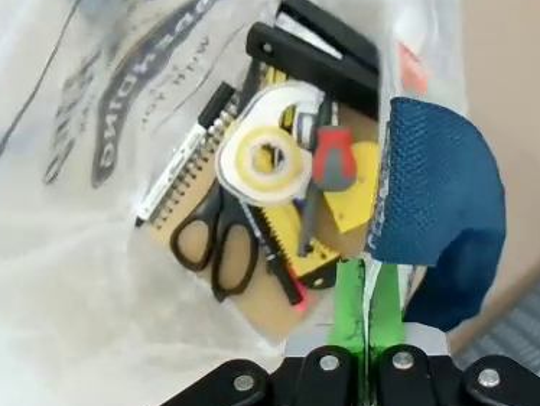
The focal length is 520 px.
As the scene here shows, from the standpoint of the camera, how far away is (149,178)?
374 millimetres

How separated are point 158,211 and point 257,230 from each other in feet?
0.248

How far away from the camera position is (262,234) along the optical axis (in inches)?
14.15

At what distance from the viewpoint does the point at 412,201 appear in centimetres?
12.1

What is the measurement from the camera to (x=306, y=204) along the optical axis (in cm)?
33.9

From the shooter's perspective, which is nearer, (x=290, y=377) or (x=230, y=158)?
(x=290, y=377)

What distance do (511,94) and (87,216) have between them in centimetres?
33.4

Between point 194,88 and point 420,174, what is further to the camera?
point 194,88

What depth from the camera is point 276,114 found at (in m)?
0.329

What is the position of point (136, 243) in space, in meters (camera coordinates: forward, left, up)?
(0.377, 0.098, -0.030)

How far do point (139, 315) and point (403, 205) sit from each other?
0.289 metres

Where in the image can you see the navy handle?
(435, 200)

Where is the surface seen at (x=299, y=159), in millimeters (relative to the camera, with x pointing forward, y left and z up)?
(332, -19, 27)

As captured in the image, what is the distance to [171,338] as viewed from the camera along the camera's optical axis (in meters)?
0.368

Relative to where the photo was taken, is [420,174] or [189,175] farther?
[189,175]

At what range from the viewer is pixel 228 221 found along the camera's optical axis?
37.1cm

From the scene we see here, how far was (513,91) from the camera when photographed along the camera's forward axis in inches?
14.84
